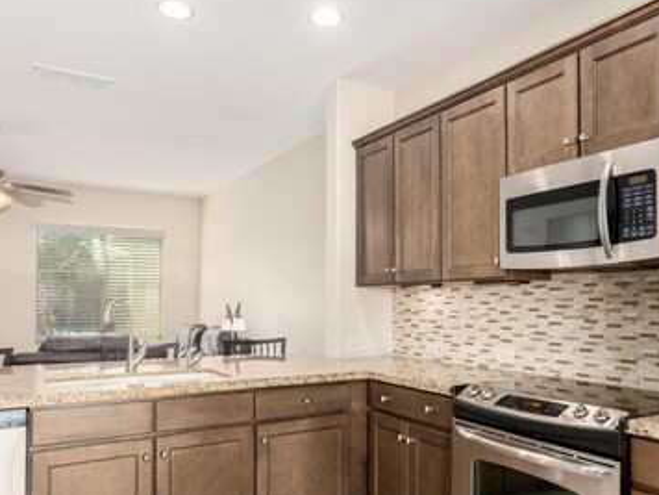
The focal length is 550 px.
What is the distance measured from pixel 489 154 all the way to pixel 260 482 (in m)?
1.91

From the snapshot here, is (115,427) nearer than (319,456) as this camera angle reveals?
Yes

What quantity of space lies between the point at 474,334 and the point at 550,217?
3.38 feet

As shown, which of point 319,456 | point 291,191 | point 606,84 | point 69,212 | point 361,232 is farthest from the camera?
point 69,212

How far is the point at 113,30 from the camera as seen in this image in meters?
3.12

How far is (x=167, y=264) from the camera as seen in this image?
319 inches

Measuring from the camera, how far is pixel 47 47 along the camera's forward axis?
11.0 feet

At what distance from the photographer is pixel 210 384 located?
245cm

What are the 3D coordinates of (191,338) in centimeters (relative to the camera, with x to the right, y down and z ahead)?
(-154, 104, 623)

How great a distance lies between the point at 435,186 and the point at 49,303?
625 cm

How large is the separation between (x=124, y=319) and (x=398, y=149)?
19.9 ft

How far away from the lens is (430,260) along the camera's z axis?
2.98m

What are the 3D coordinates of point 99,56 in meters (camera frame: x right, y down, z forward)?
(-1.37, -1.12, 3.47)

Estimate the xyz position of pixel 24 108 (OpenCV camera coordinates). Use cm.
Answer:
(-230, -103, 442)

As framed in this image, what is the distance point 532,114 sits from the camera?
2.47 metres

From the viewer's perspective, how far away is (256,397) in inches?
102

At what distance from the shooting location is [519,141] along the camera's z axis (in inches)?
99.2

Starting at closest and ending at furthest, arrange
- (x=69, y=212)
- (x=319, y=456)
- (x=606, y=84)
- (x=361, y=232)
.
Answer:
1. (x=606, y=84)
2. (x=319, y=456)
3. (x=361, y=232)
4. (x=69, y=212)

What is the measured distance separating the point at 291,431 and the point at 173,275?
5853 millimetres

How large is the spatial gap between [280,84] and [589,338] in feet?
8.28

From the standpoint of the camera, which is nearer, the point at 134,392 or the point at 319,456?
the point at 134,392

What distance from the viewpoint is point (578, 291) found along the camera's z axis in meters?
2.51
